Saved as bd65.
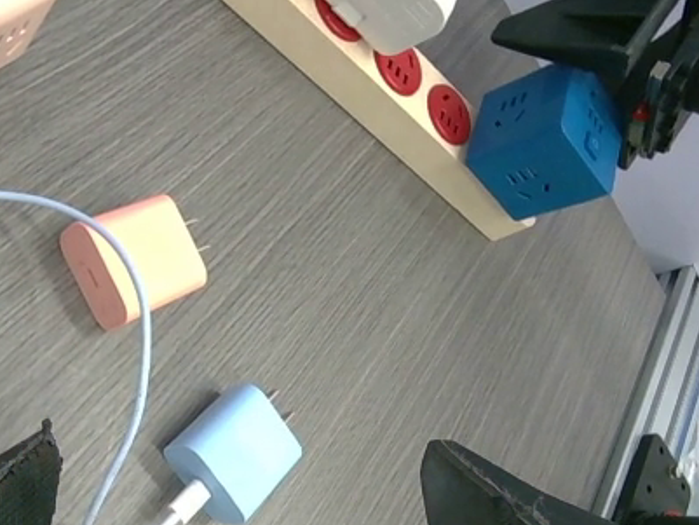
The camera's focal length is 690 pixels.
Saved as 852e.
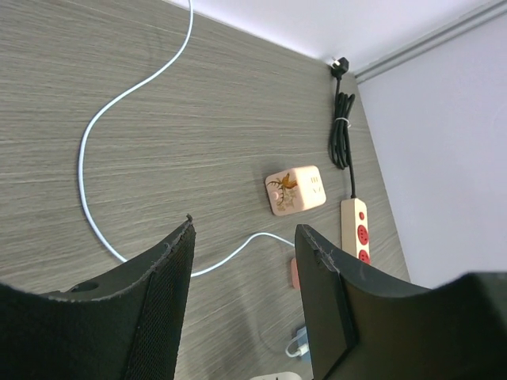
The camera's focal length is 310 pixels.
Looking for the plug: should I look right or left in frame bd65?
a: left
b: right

a

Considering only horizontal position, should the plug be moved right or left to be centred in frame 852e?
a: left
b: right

a

